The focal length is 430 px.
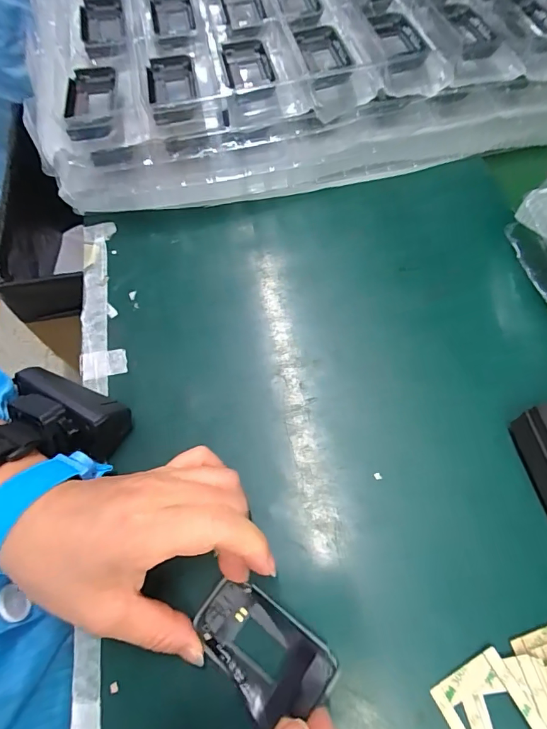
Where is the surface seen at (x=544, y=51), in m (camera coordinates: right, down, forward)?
(0.218, -0.250, 0.332)

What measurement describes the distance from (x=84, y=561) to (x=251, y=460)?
0.106 m

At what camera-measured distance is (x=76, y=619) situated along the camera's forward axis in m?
0.206

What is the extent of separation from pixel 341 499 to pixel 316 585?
49mm

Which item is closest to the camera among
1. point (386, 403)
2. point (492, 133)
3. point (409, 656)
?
point (409, 656)

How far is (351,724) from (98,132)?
0.395 m

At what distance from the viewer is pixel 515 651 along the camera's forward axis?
0.693 feet

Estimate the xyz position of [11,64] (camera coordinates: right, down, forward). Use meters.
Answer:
(-0.411, -0.476, 0.730)

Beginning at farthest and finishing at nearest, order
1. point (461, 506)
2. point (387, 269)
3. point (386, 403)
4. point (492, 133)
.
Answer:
point (492, 133) → point (387, 269) → point (386, 403) → point (461, 506)

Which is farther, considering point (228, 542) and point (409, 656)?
point (409, 656)

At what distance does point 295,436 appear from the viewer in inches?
11.03

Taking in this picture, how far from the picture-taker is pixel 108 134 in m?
0.323

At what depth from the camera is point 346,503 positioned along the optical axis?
0.844ft

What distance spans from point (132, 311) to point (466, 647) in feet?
1.004

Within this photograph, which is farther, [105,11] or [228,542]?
[105,11]

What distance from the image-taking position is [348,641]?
0.226m

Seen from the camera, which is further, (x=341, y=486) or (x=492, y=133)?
(x=492, y=133)

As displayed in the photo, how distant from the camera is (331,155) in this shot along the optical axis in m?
0.365

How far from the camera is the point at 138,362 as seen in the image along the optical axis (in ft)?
1.043

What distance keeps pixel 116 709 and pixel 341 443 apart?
18.1 cm

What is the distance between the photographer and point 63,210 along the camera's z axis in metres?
0.899

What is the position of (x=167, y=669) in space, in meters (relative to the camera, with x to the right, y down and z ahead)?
(-0.055, 0.162, 0.232)

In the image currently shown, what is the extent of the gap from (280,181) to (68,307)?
42.4 centimetres
